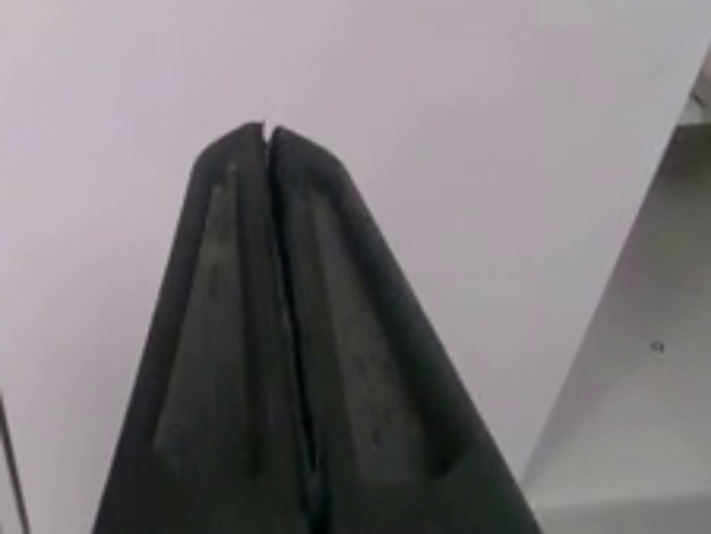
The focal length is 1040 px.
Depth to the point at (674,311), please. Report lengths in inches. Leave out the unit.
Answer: 23.7
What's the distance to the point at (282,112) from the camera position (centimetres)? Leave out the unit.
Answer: 29.7
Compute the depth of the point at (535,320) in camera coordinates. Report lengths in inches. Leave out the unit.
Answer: 15.7
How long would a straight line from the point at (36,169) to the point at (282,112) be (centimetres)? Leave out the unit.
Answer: 7.4
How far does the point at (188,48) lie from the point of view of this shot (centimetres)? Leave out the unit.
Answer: 27.3
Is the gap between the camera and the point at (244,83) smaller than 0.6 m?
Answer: Yes
